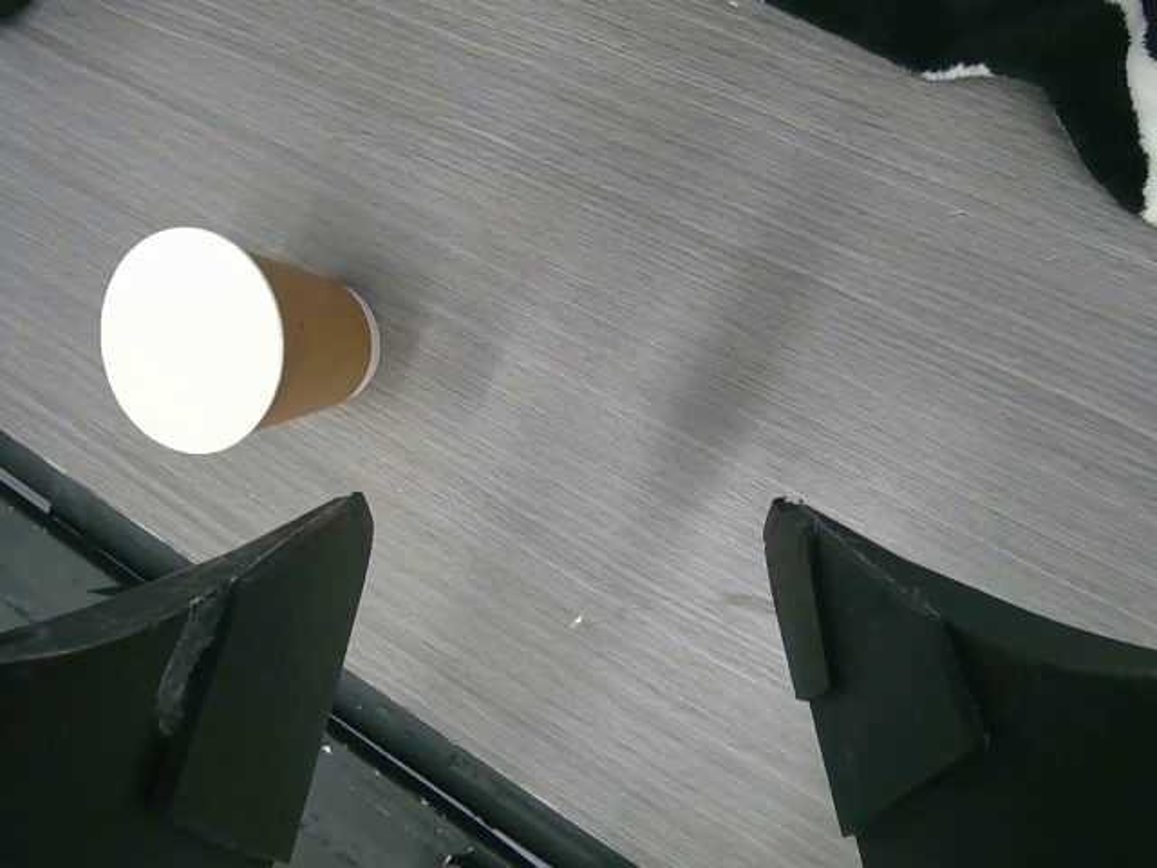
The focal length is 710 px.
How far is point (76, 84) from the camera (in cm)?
39.1
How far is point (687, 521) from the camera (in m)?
0.321
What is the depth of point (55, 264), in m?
0.410
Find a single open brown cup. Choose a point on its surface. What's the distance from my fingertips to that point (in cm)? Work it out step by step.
Where the fingertips would meet: pixel (567, 519), depth: about 14.9 cm
Single open brown cup: pixel (225, 346), depth: about 27.1 cm
Ahead = object depth - fingertip depth = 27.1 - 14.9 = 12.2 cm
Right of the fingertips: about -13.4 cm
Down from the fingertips: about -5.1 cm
Total distance = sqrt(ahead^2 + right^2 + down^2) = sqrt(12.2^2 + (-13.4)^2 + (-5.1)^2) = 18.8 cm
